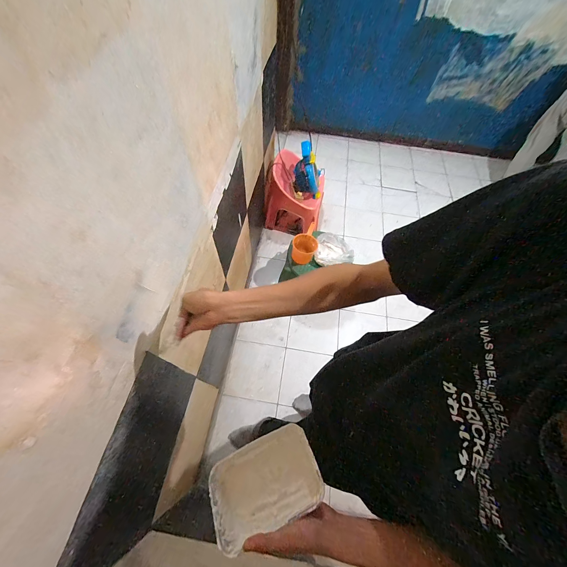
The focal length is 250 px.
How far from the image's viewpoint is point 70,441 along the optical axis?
360 mm

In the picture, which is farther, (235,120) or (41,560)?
(235,120)

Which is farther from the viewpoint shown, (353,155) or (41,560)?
(353,155)

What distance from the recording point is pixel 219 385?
123.2 cm

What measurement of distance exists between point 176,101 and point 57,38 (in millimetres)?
235

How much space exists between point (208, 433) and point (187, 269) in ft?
2.957

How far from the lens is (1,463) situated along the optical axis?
26.3 centimetres

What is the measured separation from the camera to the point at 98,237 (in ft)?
1.121

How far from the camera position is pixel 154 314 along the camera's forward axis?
0.517 meters

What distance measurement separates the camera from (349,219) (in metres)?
1.883

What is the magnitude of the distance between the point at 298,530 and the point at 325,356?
106.8 centimetres

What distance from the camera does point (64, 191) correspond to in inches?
11.16

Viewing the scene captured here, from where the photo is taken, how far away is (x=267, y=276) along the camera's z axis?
1580mm

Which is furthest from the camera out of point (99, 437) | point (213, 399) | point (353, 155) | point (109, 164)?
point (353, 155)

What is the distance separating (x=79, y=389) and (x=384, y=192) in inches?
88.13

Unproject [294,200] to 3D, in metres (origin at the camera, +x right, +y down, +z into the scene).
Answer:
(0.065, -0.505, 1.519)

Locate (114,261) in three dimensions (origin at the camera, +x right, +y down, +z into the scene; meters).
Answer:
(-0.257, -0.034, 0.380)

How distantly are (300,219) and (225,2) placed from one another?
3.673ft

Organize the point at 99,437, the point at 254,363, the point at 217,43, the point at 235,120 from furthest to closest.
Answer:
the point at 254,363, the point at 235,120, the point at 217,43, the point at 99,437

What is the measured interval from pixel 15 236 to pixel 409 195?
2.315 metres

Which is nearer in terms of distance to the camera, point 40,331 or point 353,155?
point 40,331

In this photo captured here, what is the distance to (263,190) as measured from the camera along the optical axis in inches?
57.68

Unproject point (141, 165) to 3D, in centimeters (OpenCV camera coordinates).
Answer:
(-23.3, -19.4, 41.0)
